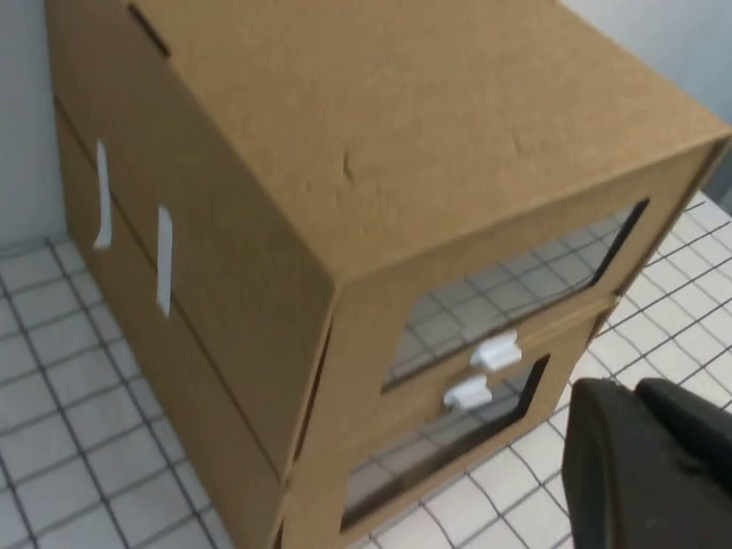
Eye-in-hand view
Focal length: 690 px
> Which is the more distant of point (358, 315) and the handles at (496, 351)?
the handles at (496, 351)
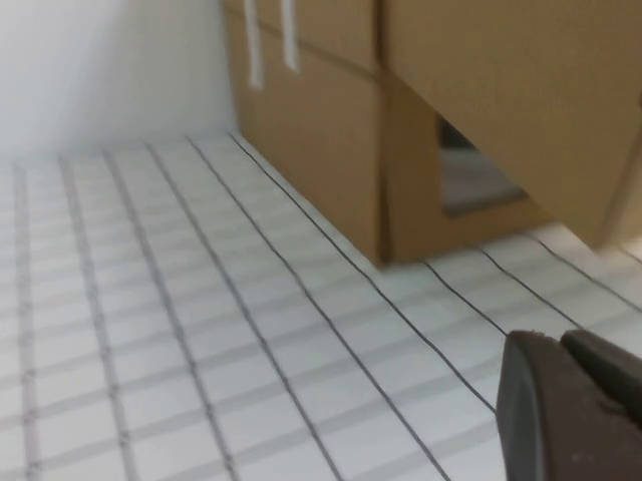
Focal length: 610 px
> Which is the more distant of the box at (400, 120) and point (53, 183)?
point (53, 183)
